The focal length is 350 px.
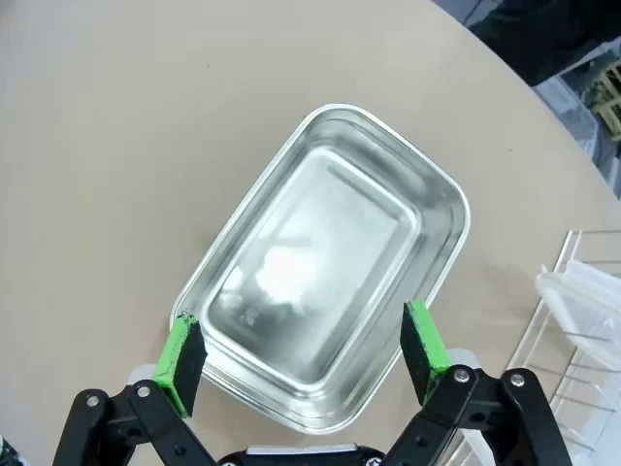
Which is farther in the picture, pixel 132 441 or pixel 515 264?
pixel 515 264

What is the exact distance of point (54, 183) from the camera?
223 millimetres

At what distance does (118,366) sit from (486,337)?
0.302 meters

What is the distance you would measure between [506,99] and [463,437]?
32.9cm

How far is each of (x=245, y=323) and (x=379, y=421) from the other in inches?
5.29

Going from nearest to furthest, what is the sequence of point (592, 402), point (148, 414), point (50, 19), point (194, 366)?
1. point (148, 414)
2. point (194, 366)
3. point (50, 19)
4. point (592, 402)

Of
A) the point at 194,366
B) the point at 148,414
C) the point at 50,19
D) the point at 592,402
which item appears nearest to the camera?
the point at 148,414

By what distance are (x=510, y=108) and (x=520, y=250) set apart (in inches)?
5.69

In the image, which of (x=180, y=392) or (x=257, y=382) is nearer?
(x=180, y=392)

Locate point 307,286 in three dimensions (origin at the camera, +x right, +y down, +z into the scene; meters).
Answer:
(-0.003, 0.033, 0.253)

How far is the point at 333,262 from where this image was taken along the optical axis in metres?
0.257

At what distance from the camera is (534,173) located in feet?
0.984

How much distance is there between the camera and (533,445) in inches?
2.48

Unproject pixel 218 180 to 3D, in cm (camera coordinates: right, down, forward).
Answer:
(-6.7, -4.4, 24.7)

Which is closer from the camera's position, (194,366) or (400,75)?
(194,366)

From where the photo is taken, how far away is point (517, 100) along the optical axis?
305 mm

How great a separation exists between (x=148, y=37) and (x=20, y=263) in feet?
0.706

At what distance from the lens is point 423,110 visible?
0.923ft

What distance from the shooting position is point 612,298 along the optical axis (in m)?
0.155

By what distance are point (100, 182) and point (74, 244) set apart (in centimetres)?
5.1

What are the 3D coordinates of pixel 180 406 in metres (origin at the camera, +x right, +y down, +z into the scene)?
(-0.041, 0.052, 0.098)

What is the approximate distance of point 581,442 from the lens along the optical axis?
0.958ft

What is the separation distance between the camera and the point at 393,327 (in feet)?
0.858
